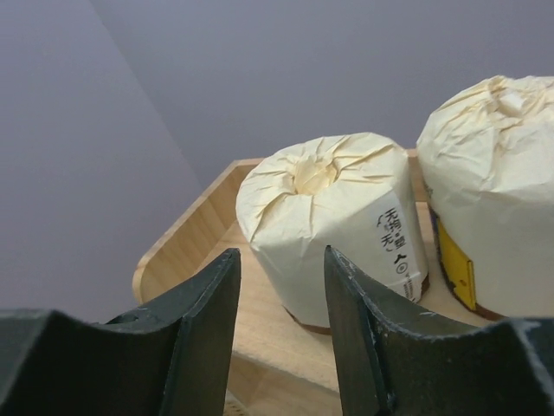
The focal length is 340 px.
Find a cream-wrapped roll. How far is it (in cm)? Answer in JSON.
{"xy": [338, 191], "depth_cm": 19.9}
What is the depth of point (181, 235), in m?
0.356
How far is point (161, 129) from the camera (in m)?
0.774
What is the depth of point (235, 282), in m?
0.136
